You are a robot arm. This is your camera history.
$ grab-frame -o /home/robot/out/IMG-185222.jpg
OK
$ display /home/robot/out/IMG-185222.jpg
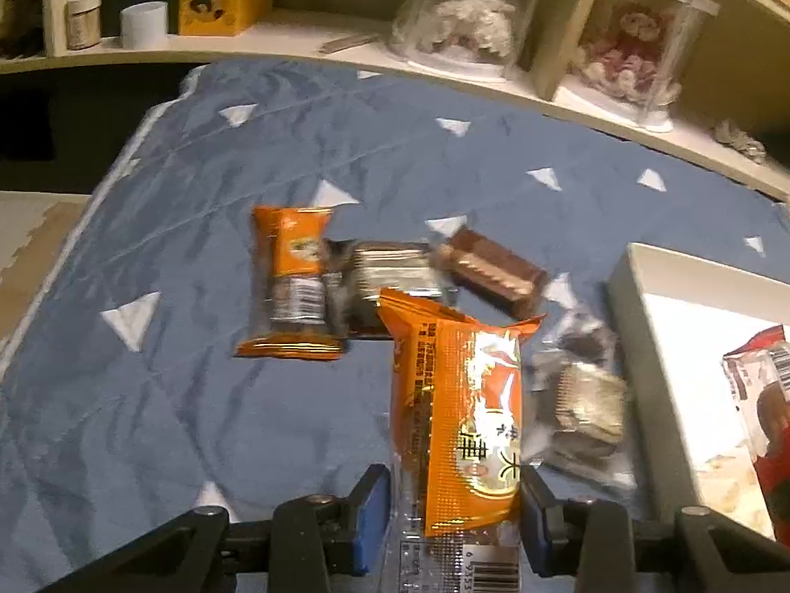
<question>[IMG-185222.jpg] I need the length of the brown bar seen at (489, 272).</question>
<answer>I'd guess 9.3 cm.</answer>
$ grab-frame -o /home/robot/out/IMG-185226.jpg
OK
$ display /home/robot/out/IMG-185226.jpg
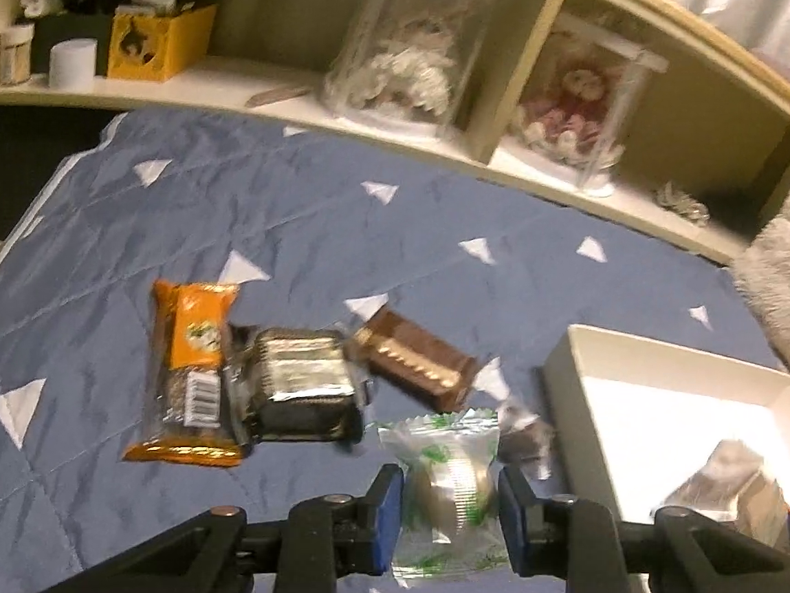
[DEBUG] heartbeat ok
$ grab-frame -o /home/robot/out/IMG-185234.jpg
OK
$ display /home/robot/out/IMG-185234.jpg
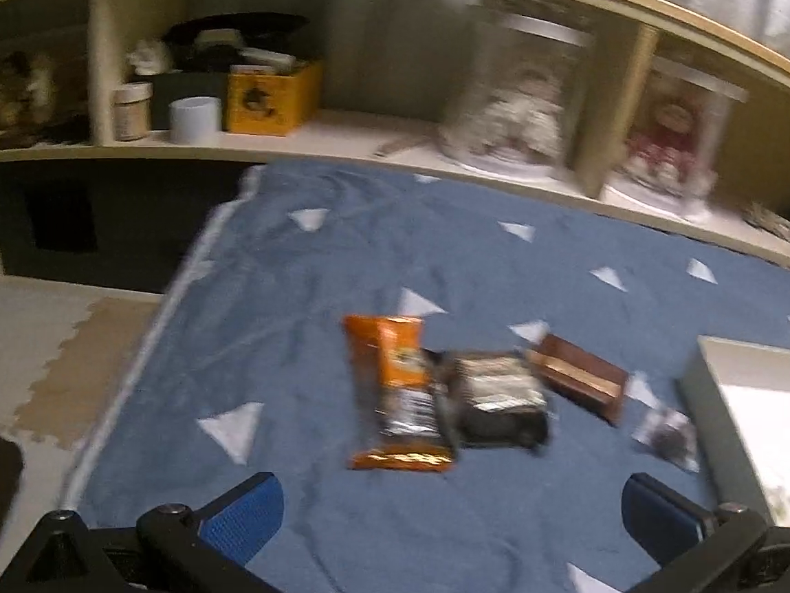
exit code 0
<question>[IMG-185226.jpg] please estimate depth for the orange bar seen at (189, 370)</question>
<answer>Estimated at 25.0 cm.</answer>
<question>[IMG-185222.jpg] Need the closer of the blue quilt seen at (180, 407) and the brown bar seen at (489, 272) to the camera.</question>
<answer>I'd say the blue quilt.</answer>
